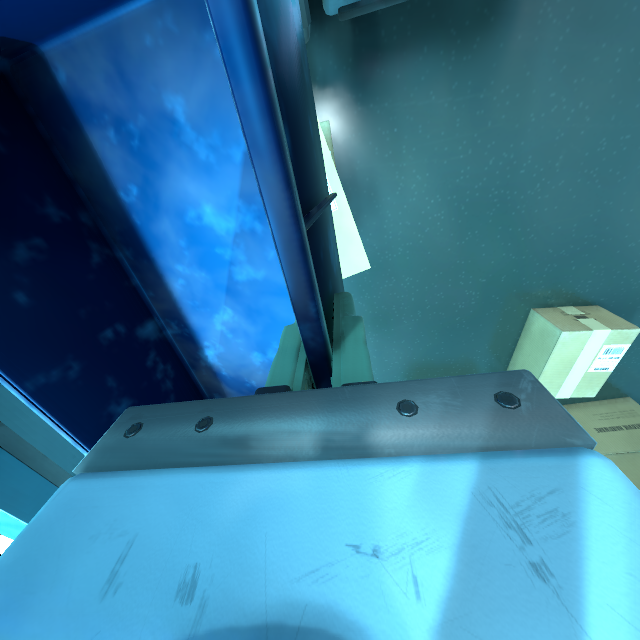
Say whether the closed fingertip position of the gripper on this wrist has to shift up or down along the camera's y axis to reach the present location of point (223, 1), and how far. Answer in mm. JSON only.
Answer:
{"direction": "up", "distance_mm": 56}

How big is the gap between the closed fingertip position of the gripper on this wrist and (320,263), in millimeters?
38

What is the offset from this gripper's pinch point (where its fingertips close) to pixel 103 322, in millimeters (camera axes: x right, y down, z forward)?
(-175, 9, 44)

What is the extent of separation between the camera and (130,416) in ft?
0.236

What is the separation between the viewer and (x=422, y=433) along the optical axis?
51mm

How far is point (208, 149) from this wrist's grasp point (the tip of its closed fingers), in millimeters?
126

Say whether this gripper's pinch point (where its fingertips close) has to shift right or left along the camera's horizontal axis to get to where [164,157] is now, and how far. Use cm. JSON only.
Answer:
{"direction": "left", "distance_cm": 10.7}

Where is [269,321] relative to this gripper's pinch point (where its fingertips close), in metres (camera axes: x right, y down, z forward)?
(-0.050, 0.008, 0.071)

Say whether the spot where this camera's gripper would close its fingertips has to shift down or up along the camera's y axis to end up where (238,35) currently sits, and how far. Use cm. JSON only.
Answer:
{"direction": "up", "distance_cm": 5.2}

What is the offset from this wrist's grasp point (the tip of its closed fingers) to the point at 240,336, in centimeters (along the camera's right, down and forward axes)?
(-8.1, 2.2, 8.6)

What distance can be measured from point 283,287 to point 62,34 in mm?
185

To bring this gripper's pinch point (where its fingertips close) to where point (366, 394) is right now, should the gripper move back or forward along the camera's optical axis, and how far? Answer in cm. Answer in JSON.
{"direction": "back", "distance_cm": 9.0}

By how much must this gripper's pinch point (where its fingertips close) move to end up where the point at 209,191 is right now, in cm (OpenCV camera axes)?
(-8.1, -8.1, 1.9)

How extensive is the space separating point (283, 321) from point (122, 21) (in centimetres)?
19.6

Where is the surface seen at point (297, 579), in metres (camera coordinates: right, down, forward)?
(-0.003, 0.037, 0.036)

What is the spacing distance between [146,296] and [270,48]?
0.220 m

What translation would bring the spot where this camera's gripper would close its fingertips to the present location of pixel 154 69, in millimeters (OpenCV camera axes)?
(-98, -134, -11)

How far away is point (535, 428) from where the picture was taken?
48mm

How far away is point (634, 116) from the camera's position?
0.616m

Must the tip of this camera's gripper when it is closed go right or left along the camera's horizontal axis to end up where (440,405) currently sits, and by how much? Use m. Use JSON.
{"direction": "right", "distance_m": 0.022}
